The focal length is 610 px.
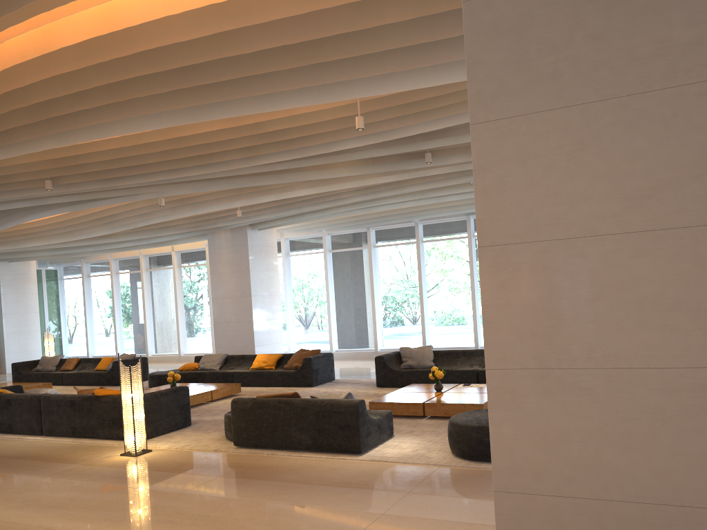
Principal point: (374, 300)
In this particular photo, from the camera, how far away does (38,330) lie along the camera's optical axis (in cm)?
2022

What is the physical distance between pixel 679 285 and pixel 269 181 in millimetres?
7584

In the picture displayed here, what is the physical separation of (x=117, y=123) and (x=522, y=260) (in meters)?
5.03

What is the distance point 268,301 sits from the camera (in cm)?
1564

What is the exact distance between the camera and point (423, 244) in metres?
15.9

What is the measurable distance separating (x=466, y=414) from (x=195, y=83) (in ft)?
13.7

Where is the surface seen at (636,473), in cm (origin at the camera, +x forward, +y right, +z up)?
(284, 121, -80)

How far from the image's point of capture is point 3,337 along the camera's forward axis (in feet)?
62.9

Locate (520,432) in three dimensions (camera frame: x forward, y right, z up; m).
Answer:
(3.06, 0.73, -0.66)

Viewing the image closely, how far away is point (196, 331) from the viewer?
63.2 feet

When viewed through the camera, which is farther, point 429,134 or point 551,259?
point 429,134

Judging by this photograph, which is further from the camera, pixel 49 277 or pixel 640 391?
pixel 49 277

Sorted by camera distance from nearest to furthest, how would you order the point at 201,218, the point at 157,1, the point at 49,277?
the point at 157,1
the point at 201,218
the point at 49,277

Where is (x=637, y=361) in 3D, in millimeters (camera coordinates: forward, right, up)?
(2816, 1209, -284)

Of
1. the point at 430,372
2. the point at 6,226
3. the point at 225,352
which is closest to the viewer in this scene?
the point at 430,372

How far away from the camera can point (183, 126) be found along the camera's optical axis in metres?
7.70

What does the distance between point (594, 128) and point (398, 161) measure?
6118 mm

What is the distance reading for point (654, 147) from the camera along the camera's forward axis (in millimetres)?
2758

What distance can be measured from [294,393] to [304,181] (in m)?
4.70

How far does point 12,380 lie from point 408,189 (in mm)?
12750

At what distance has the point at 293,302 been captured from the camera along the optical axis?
17.7 meters

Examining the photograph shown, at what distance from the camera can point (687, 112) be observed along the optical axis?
106 inches
